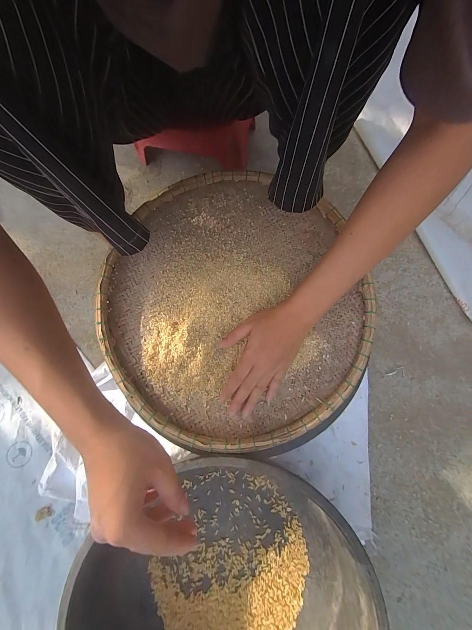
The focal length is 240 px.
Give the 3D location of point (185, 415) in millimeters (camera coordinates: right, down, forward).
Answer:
(-70, 138, 334)

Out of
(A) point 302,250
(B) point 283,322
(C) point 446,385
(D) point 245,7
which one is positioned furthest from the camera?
(C) point 446,385

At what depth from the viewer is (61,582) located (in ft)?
1.335

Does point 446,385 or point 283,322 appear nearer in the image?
point 283,322

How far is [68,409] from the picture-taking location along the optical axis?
7.65 inches

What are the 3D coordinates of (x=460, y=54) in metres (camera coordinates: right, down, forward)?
(0.136, -0.158, 0.147)

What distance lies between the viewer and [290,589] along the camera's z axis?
1.269 feet

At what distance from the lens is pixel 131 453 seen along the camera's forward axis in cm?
19.6

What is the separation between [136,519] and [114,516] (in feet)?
0.053

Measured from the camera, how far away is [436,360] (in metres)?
0.464

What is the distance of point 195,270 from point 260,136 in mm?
414

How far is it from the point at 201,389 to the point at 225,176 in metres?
0.323

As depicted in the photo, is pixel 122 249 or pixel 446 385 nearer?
pixel 122 249

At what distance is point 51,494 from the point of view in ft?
1.279

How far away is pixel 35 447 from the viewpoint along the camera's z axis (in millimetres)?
438

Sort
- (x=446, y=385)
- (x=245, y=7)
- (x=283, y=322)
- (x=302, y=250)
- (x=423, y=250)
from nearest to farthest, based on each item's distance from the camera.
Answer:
(x=245, y=7)
(x=283, y=322)
(x=302, y=250)
(x=446, y=385)
(x=423, y=250)

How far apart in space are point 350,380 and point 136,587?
1.550 ft

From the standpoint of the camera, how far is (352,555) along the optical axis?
0.304 metres

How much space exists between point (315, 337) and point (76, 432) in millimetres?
299

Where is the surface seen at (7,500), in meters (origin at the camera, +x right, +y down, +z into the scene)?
(-0.397, 0.322, 0.419)

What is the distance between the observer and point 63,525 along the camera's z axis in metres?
0.417

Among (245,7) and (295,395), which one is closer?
(245,7)

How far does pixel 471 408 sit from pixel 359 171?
0.533 m
